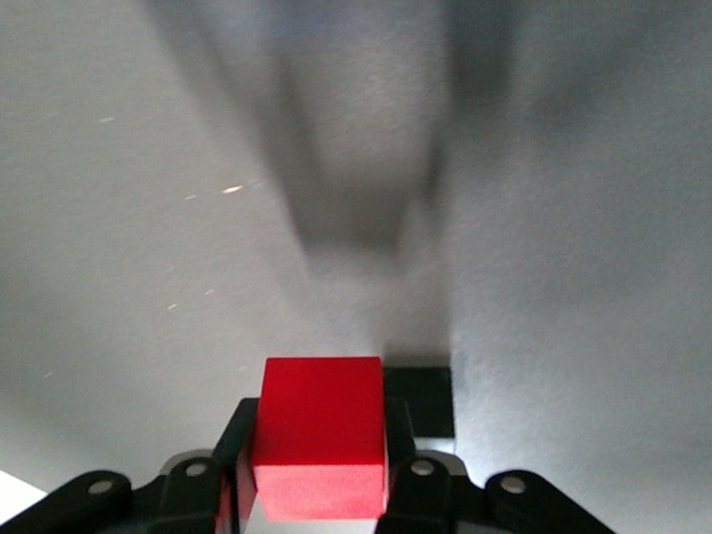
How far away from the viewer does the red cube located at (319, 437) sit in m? 0.136
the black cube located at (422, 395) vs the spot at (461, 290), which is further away black cube located at (422, 395)
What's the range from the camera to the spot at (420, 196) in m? 0.162
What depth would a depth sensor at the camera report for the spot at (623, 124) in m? 0.139
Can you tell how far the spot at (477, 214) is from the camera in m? 0.166
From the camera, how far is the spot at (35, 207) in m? 0.173
